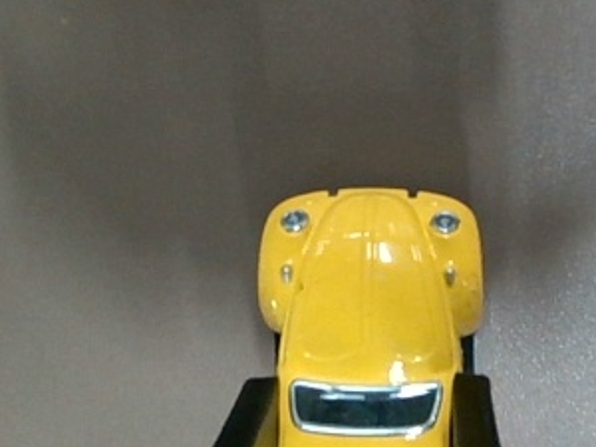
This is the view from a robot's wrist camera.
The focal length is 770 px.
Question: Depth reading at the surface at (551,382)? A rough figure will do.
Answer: Somewhere near 18 centimeters.

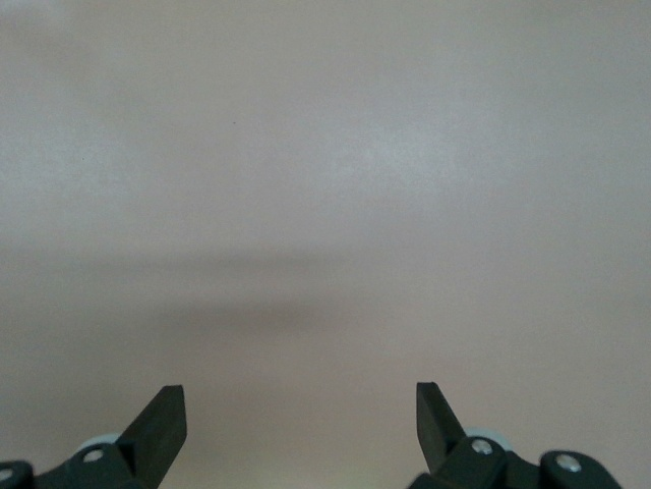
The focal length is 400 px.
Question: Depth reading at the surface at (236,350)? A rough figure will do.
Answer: Somewhere near 65 centimeters.

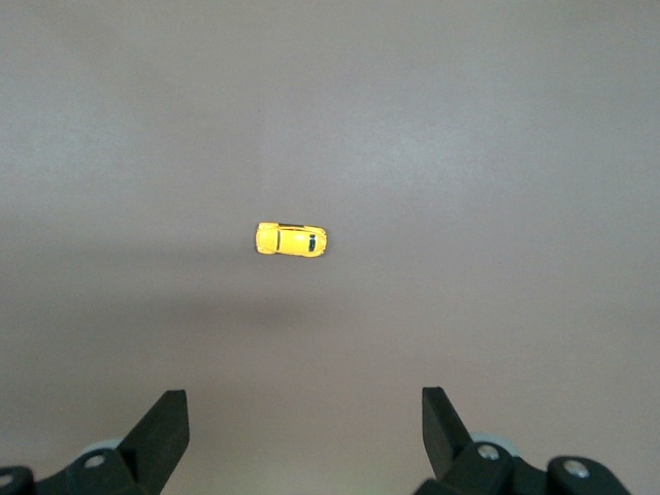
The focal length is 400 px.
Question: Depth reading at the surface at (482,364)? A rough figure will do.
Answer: Somewhere near 64 centimeters.

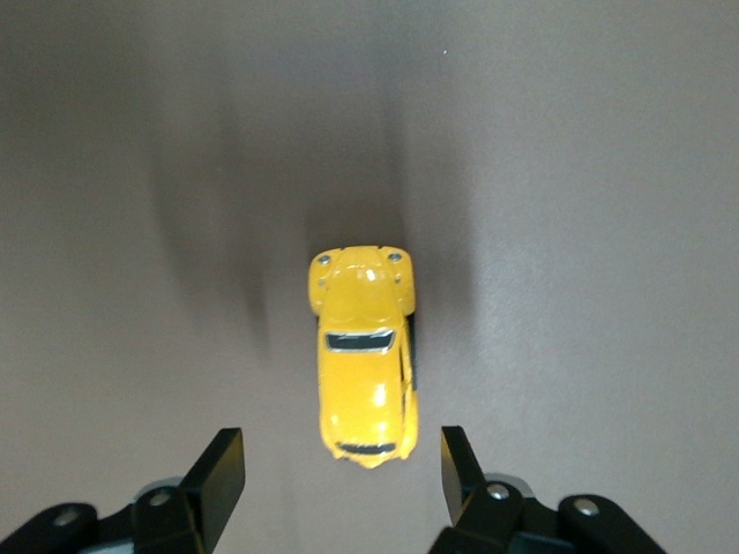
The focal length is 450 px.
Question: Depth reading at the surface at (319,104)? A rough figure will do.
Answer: Somewhere near 20 centimeters.

